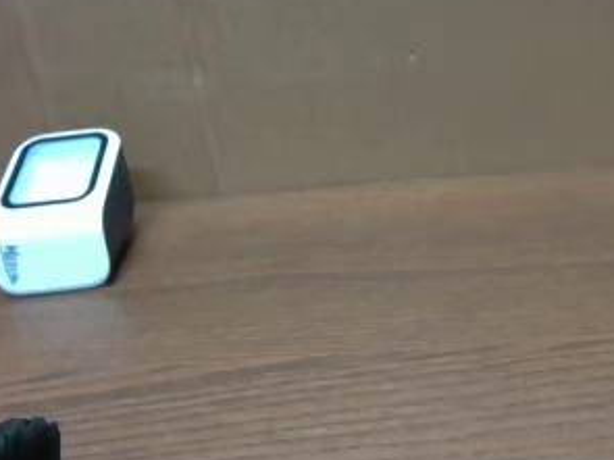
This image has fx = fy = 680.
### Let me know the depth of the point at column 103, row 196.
52.3 centimeters

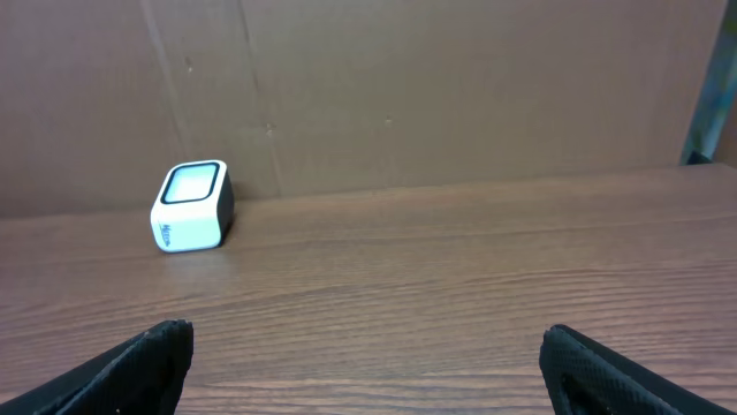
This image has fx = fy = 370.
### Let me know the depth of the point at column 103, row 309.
41.2 centimeters

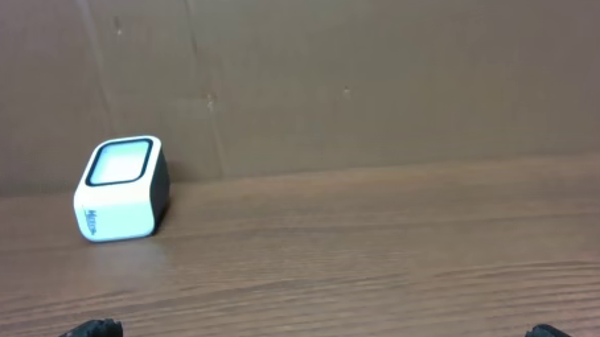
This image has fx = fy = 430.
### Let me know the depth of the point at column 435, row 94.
59.4 centimeters

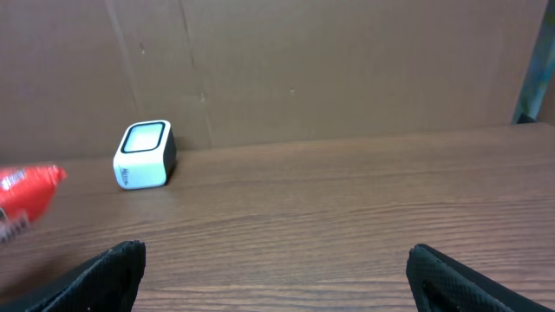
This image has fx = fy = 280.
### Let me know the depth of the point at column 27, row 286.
32.9 centimeters

